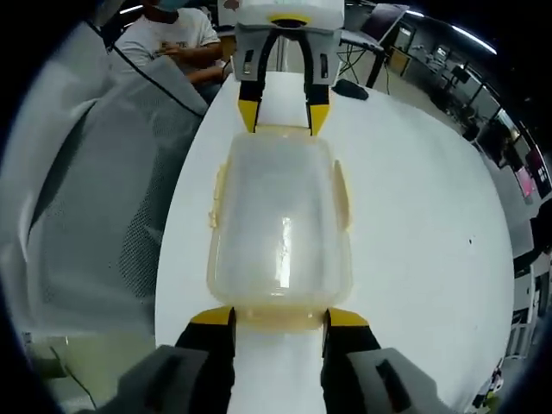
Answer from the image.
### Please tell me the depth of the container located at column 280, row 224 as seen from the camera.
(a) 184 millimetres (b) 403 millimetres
(a)

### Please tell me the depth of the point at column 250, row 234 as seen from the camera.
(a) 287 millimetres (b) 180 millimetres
(b)

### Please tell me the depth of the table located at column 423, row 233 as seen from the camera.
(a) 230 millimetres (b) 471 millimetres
(a)

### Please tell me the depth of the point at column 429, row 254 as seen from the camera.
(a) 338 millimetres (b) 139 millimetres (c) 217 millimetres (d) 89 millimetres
(c)

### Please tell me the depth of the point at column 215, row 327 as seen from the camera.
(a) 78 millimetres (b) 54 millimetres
(a)

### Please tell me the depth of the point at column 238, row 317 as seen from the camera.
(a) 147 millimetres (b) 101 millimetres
(b)

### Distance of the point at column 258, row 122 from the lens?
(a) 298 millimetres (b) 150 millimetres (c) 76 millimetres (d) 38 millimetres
(a)

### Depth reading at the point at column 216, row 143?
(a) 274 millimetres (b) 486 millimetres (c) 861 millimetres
(a)

